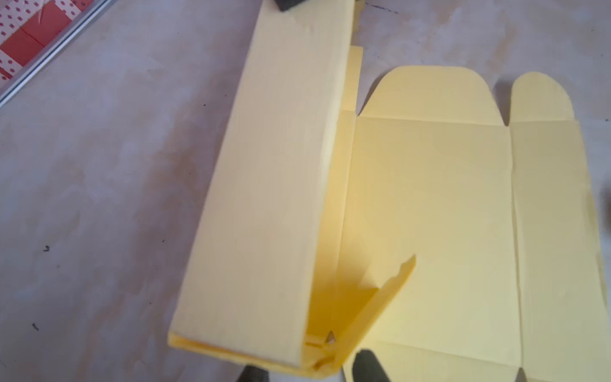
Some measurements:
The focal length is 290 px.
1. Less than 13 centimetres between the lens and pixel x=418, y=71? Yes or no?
No
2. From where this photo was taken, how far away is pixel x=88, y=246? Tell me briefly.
Roughly 20.2 centimetres from the viewpoint.
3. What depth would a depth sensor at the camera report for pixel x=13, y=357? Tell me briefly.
Roughly 18.0 centimetres from the viewpoint.
